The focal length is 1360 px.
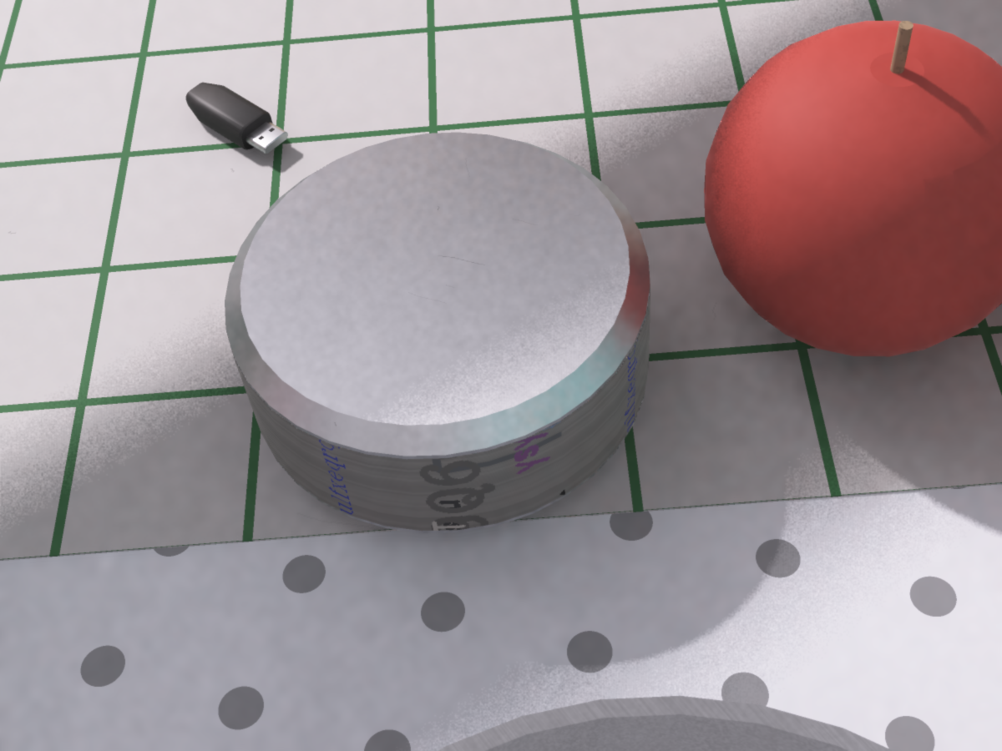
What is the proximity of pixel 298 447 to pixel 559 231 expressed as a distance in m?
0.067

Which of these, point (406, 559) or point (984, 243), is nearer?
point (984, 243)

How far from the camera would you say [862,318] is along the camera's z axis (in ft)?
0.848

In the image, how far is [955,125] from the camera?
0.247 meters

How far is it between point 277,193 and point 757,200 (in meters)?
0.129

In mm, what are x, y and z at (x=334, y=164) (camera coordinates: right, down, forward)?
(-35, -45, 288)

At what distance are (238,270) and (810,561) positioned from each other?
0.126m

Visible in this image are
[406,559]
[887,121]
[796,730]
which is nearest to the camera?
[796,730]

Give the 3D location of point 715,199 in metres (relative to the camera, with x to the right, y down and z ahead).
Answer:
(0.043, -0.035, 0.271)

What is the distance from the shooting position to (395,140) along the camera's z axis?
292 millimetres

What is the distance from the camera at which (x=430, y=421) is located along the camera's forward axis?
246 mm

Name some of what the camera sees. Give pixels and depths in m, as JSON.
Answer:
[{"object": "plug", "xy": [235, 117], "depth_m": 0.341}]

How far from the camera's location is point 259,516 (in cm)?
27.8

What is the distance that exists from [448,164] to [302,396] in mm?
64

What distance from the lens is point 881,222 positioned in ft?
0.807

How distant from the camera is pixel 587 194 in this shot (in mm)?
278

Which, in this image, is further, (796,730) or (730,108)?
(730,108)

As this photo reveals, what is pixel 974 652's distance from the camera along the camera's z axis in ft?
0.818
